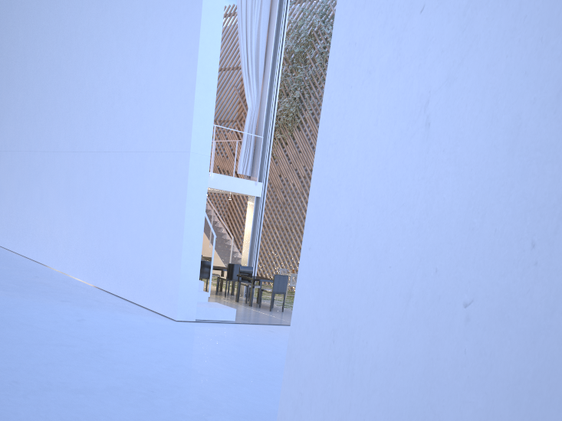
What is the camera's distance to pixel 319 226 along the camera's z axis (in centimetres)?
114

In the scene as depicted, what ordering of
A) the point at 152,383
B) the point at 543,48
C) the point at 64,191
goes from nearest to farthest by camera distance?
the point at 543,48 → the point at 152,383 → the point at 64,191

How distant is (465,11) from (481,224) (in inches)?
10.6

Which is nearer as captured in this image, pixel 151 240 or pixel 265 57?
pixel 151 240

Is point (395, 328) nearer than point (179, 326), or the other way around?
point (395, 328)

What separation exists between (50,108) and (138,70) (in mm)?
2506

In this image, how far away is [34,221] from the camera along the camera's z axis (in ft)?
30.1

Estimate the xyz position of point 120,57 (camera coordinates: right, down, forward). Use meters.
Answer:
(-1.52, -1.35, 7.03)

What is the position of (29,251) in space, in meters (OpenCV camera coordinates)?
(-3.53, 0.56, 9.36)

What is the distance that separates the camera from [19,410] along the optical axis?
268 cm

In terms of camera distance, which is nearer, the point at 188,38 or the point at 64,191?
the point at 188,38

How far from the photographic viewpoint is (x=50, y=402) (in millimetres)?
2858

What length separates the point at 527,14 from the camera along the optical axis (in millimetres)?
881

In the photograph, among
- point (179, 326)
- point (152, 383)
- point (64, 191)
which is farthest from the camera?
point (64, 191)

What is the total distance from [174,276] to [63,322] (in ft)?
3.89

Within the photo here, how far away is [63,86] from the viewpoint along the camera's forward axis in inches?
329

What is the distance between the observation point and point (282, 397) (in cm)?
116

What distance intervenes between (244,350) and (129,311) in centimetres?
159

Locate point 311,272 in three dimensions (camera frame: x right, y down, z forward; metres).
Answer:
(0.05, 0.10, 1.14)

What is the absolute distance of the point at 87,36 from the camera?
7760mm

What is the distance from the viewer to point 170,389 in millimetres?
3384

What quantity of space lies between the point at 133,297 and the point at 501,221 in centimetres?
595

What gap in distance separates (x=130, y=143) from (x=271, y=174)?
4436 mm
